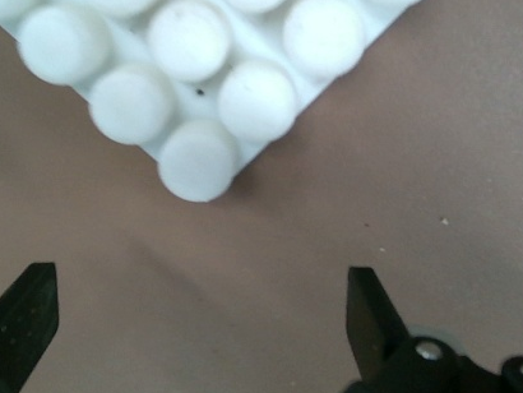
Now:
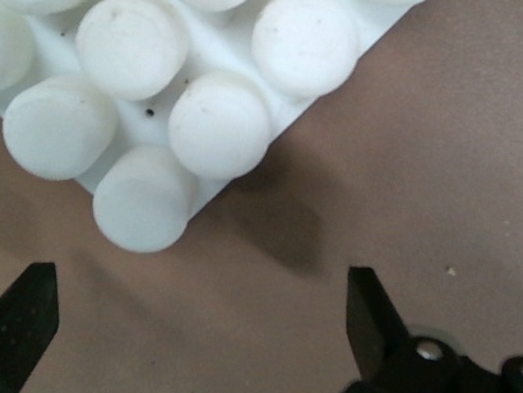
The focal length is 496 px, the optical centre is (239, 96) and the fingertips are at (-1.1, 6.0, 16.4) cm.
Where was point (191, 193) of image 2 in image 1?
[236, 153]
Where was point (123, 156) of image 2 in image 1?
[179, 127]
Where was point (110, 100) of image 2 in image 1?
[171, 82]
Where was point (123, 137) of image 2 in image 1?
[179, 112]
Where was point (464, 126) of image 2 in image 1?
[453, 101]
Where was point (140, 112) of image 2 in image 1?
[193, 93]
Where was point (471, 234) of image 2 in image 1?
[460, 190]
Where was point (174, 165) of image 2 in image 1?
[221, 133]
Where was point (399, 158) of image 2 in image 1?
[400, 128]
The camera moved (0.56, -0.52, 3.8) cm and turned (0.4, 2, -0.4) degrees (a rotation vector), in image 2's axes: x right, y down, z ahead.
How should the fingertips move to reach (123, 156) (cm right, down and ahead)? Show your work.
In image 1: (179, 127)
Lens distortion: small
With the camera's turn undone = (179, 127) rotated by (-0.4, -2, 0.4) degrees = (161, 130)
Parallax in x = 161 - 123 = 38 px
Pixels from centre = 161 - 239 = -78 px
Depth = (focal length × move right - pixels from centre × move ahead) / parallax = (496 × 0.56 - (-78) × 3.8) / 38 = (277.76 - (-296.4)) / 38 = 574.16 / 38 = 15.1 cm
Right of the camera = (x - centre x) × depth / focal length = (123 - 239) × 15.1 / 496 = -3.5 cm
Down from the camera = (y - centre y) × depth / focal length = (156 - 96) × 15.1 / 496 = 1.8 cm
Offset = (right, down, depth) - fingertips = (-3.5, 1.8, 15.1) - (-1.1, 6.0, 16.4) = (-2.4, -4.2, -1.3) cm
Between the fingers? no
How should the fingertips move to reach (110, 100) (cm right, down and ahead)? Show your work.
In image 1: (171, 82)
Lens distortion: small
With the camera's turn undone = (171, 82) rotated by (-0.4, -2, 0.4) degrees = (153, 85)
Parallax in x = 153 - 110 = 43 px
Pixels from centre = 153 - 239 = -86 px
Depth = (focal length × move right - pixels from centre × move ahead) / parallax = (496 × 0.56 - (-86) × 3.8) / 43 = (277.76 - (-326.8)) / 43 = 604.56 / 43 = 14.1 cm
Right of the camera = (x - centre x) × depth / focal length = (110 - 239) × 14.1 / 496 = -3.7 cm
Down from the camera = (y - centre y) × depth / focal length = (100 - 96) × 14.1 / 496 = 0.1 cm
Offset = (right, down, depth) - fingertips = (-3.7, 0.1, 14.1) - (-1.1, 6.0, 16.4) = (-2.6, -5.9, -2.3) cm
Between the fingers? no
